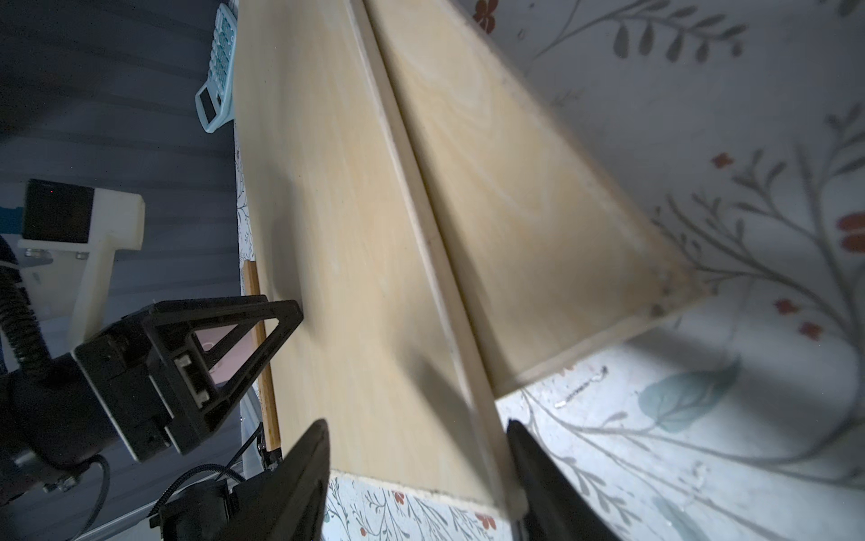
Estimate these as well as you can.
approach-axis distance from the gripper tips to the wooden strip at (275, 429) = 13 cm
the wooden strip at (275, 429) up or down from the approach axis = down
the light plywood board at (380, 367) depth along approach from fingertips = 3 cm
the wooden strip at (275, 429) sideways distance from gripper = 14 cm to the left
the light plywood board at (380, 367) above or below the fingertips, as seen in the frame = above
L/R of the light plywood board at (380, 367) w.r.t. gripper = left
